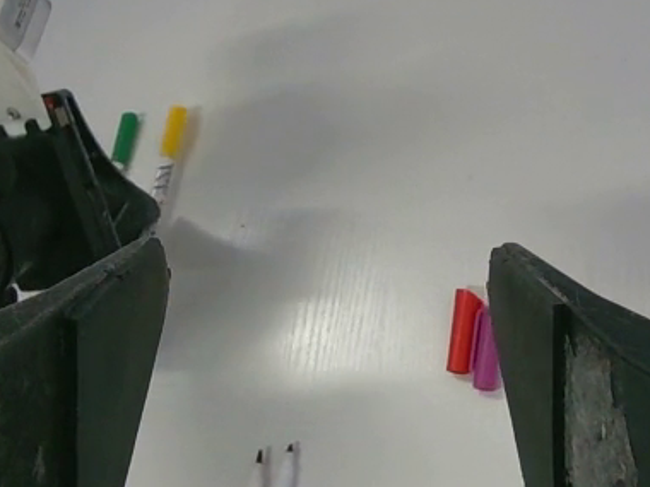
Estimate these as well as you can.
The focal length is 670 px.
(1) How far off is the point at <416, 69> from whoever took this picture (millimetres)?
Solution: about 422 mm
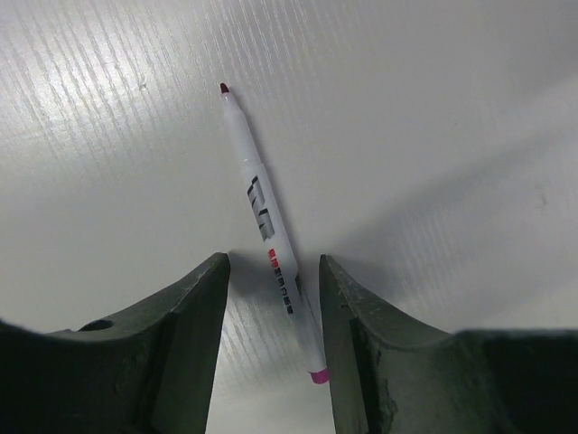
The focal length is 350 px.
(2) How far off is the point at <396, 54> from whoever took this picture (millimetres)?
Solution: about 134 mm
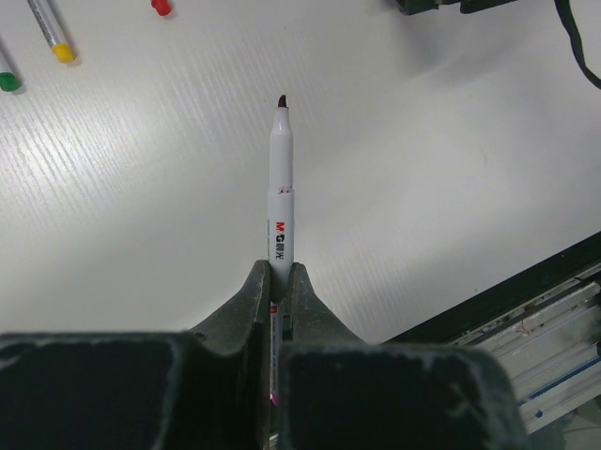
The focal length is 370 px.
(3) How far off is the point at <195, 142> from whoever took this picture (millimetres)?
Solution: about 244 mm
